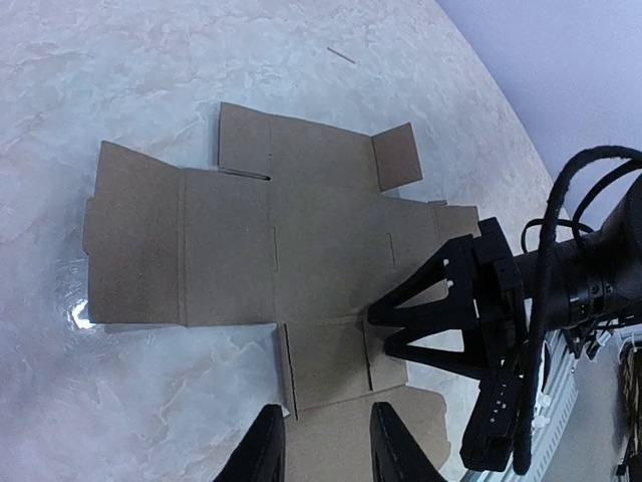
[request] camera-to-point column 560, row 373 minus camera-to-point column 305, row 181, in centimeters? Answer in JSON.
[reply] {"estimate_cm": 13.3}
[request] Depth estimate for point column 100, row 266, please. Give it in centimeters. Answer in JSON.
[reply] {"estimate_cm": 16.8}
[request] What's the camera's distance to point column 81, row 269, in centimeters? Answer in JSON.
[reply] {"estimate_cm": 17.4}
[request] Which is closer: point column 565, row 140, point column 70, row 48? Answer in JSON.
[reply] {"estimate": "point column 70, row 48"}
